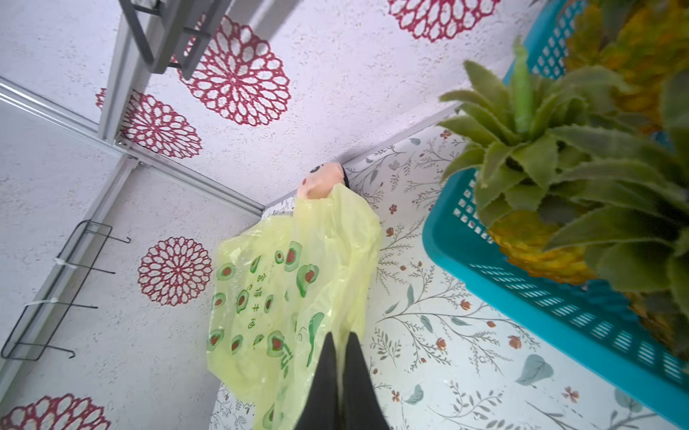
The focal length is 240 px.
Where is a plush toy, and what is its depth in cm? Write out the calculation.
Pixel: (328, 175)
Edge pixels: (297, 192), (344, 172)
Apparent size = √((344 − 297)² + (192 − 172)²) = 51 px
Real size ≈ 10.1 cm
Depth = focal length × real size / apparent size = 240 × 10.1 / 51 = 47.5 cm
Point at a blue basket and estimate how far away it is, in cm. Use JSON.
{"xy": [572, 332], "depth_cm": 14.9}
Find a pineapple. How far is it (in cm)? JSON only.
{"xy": [604, 47], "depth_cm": 17.7}
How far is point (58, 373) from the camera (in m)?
0.471
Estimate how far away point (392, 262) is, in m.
0.387
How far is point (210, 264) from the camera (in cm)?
72.0
